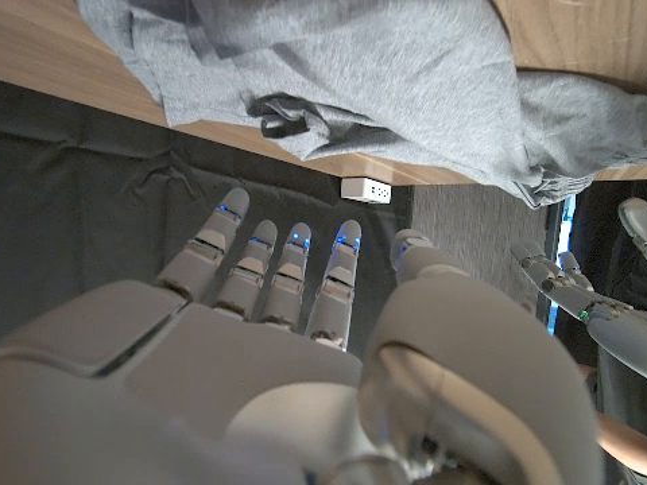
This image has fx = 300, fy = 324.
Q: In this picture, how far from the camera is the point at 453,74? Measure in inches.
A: 7.8 in
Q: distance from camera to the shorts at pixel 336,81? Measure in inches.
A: 7.8 in
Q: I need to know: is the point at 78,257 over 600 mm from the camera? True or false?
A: false
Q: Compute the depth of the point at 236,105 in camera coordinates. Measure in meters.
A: 0.312 m
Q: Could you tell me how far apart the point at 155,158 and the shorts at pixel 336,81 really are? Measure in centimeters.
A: 34.6 cm
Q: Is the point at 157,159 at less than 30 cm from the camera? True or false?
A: false
